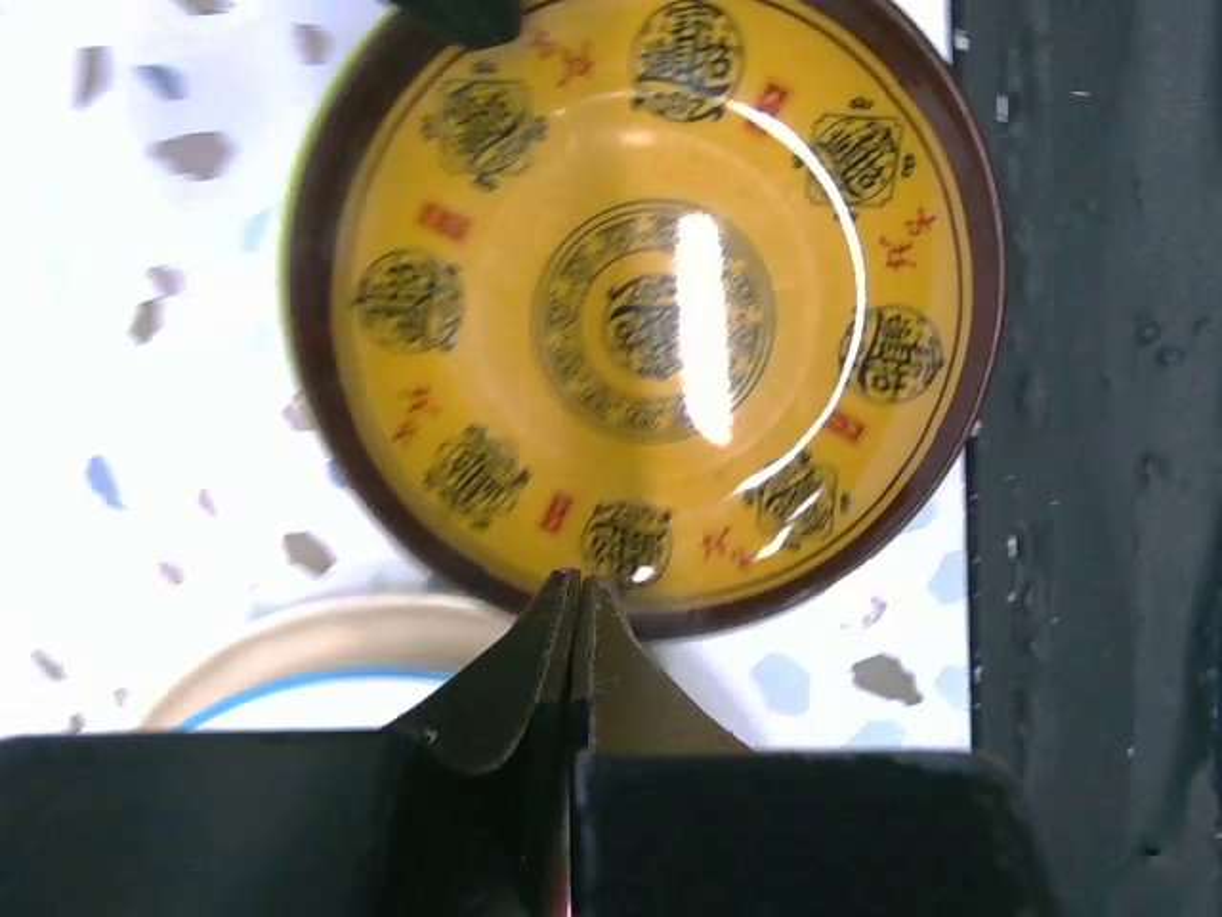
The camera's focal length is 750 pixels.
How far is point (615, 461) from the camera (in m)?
0.18
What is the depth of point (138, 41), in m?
0.19
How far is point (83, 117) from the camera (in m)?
0.19
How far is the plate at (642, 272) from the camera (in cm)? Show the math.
Physical size ≈ 14.9 cm
Edges: (289, 318), (999, 318)
Size in the image = 999 - 289 = 710 px
Depth = focal length * physical size / size in the image = 750 * 14.9 / 710 = 15.7 cm
